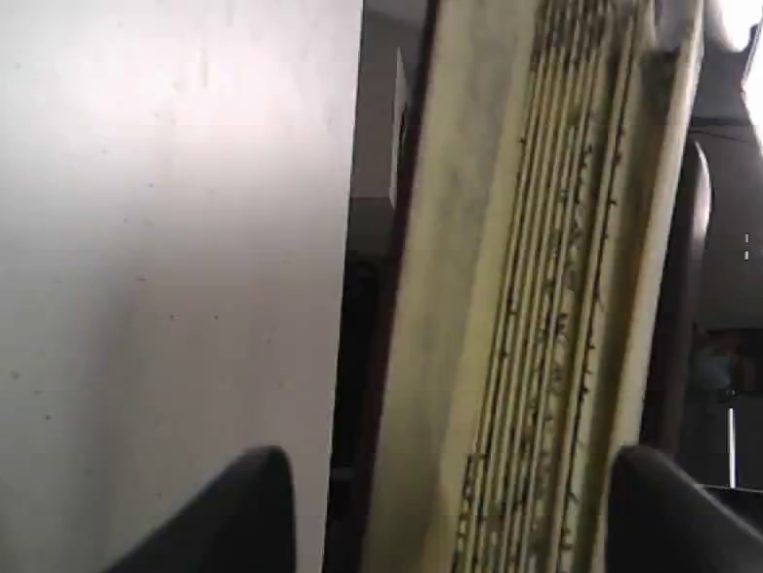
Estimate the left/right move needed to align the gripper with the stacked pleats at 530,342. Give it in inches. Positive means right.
0.6
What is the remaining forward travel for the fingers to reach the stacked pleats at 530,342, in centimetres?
4.3
